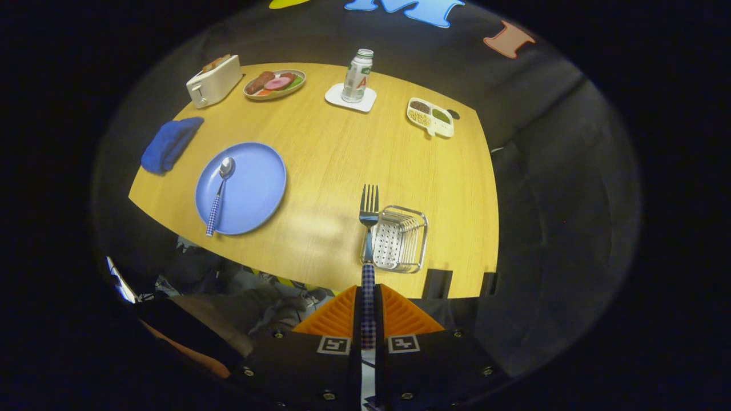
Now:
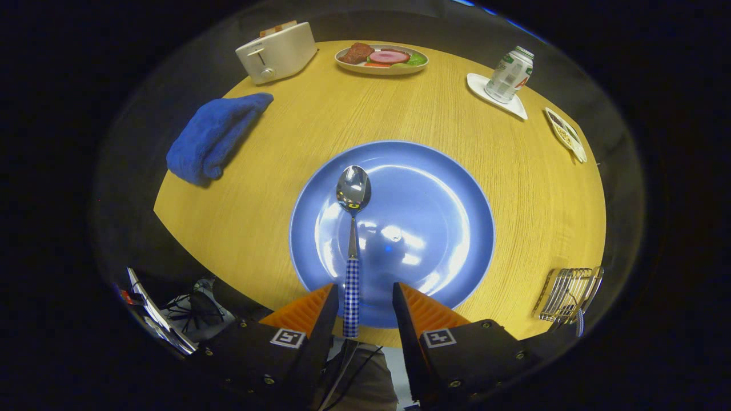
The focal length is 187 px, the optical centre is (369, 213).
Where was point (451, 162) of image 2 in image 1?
[269, 150]
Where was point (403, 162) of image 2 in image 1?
[249, 154]
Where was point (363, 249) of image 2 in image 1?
[224, 198]
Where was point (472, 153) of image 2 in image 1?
[296, 144]
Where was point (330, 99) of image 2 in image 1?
[232, 120]
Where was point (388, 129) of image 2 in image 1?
[252, 136]
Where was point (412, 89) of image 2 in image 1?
[278, 107]
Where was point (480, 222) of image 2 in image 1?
[281, 181]
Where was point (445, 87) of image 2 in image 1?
[304, 100]
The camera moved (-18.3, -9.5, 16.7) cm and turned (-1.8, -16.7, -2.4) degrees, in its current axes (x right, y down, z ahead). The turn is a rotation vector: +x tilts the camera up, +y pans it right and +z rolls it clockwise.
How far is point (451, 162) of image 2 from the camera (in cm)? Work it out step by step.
Same point in image 1: (269, 150)
Lens distortion: too large to triangulate
Depth by eye ≈ 18.3 cm
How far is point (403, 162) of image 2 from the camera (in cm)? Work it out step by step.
Same point in image 1: (249, 154)
Lens distortion: too large to triangulate
Depth by eye ≈ 20.2 cm
